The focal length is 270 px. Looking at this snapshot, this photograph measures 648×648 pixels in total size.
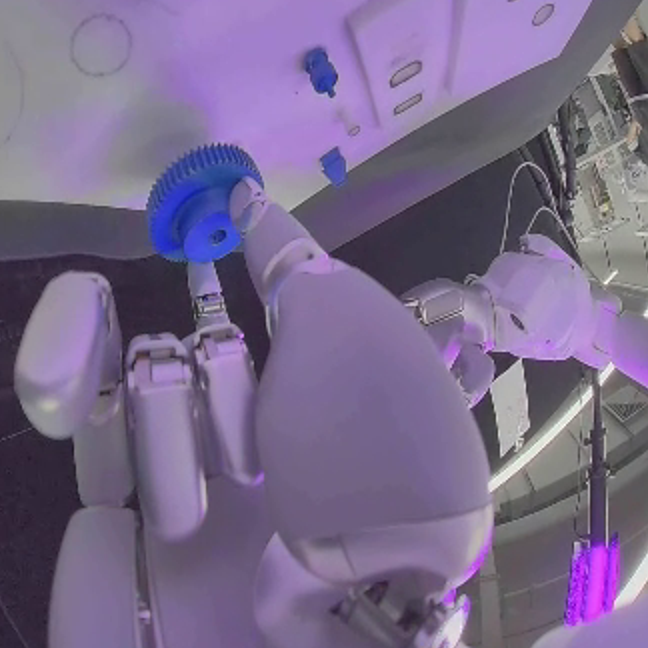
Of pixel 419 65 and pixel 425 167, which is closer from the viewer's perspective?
pixel 419 65

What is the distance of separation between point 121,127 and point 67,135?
1.05 inches

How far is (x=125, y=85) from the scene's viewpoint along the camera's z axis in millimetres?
72

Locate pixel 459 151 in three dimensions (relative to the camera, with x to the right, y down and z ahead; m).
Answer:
(0.219, -0.211, 0.365)

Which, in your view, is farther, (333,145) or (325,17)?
(333,145)

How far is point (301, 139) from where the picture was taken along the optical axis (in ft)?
0.60

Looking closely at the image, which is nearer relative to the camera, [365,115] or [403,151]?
[365,115]

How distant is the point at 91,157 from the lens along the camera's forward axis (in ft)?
0.30

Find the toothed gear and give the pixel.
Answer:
(203, 205)

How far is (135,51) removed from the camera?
0.06 meters

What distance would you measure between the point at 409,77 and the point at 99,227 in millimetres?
235

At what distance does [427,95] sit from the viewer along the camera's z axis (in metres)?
0.18

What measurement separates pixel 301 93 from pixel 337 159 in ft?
0.28

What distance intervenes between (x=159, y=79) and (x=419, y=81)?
0.17 m

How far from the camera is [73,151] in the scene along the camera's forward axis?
7.9cm

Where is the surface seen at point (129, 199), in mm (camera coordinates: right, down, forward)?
(-126, -66, 138)

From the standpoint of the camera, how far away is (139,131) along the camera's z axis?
0.320 feet

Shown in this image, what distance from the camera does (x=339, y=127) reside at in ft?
0.62
